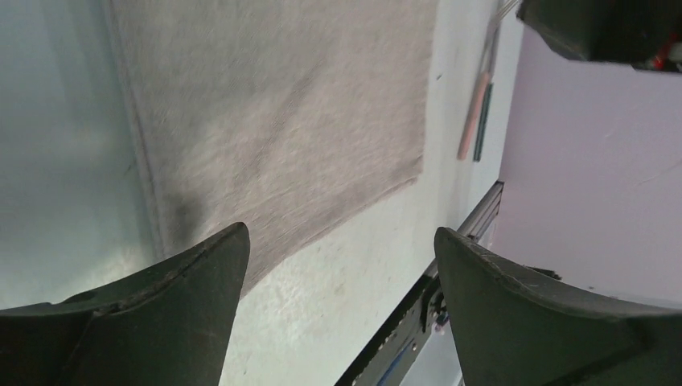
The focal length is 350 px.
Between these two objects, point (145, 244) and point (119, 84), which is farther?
point (145, 244)

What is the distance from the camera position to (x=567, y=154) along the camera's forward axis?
0.667 m

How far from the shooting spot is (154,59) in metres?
0.128

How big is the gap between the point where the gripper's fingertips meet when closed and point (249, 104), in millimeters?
78

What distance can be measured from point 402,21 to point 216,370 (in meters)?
0.259

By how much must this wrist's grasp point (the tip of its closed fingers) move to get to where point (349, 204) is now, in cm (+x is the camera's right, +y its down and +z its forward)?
(0.7, -1.0, 11.5)

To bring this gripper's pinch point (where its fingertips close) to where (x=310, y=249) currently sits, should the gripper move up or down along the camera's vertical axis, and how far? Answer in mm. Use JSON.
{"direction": "down", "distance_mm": 21}

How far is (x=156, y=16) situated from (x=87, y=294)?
101 mm

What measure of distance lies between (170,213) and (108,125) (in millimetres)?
44

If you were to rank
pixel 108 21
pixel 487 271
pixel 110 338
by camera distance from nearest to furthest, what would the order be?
pixel 110 338
pixel 487 271
pixel 108 21

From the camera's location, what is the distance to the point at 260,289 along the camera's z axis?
0.684 ft

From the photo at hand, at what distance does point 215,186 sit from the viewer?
0.164 meters

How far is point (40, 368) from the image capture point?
0.052 metres

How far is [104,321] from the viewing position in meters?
0.061

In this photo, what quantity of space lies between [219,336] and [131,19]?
0.114 m

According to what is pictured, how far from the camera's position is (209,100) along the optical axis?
0.493 ft

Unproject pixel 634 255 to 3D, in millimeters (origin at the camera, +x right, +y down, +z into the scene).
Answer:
(562, 117, 658)

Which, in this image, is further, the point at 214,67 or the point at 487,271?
the point at 214,67

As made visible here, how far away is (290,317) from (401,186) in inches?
6.33

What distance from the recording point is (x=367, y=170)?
0.274 m

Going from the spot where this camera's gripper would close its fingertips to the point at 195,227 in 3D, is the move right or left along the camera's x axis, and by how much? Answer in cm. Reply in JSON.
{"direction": "left", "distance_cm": 6.7}

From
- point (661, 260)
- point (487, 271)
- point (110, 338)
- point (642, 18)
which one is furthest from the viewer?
point (661, 260)

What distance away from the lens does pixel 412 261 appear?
16.39 inches

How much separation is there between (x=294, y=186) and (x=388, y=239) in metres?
0.160

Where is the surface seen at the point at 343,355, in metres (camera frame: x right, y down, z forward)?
(0.000, 0.153, 0.325)

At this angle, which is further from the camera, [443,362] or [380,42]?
[443,362]

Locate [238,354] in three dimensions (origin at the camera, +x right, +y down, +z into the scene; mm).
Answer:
(-63, 96, 207)
